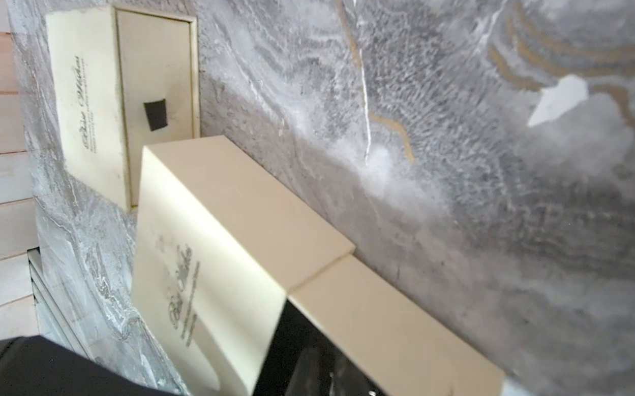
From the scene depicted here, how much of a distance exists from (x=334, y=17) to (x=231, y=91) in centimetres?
5.9

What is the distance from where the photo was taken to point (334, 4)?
0.104m

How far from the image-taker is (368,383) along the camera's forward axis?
82 millimetres

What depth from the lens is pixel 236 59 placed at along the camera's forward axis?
0.139m

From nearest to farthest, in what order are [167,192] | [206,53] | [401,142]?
[401,142] < [167,192] < [206,53]

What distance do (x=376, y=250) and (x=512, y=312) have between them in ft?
0.137

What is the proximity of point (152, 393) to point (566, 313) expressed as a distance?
0.126 m

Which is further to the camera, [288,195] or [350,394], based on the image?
[288,195]

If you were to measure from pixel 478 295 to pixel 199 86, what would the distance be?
5.51 inches

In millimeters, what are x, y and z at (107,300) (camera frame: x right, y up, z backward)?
(-184, -83, -312)

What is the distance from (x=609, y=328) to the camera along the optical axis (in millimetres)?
77

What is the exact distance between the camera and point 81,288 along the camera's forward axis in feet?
1.180

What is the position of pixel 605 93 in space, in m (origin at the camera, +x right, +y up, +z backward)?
(0.060, 0.021, -0.068)

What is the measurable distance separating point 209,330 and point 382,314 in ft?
0.194

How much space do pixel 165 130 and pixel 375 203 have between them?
101 mm

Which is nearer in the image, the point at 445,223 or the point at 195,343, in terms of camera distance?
the point at 445,223

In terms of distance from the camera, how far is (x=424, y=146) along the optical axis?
9.6cm

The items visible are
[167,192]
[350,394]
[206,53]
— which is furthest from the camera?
[206,53]

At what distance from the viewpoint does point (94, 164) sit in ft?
0.537

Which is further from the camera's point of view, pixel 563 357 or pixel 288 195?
pixel 288 195

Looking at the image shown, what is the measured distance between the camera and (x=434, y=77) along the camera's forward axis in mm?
90

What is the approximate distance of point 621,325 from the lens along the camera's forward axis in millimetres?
76

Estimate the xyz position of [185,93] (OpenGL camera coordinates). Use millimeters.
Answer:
(-61, 46, -157)
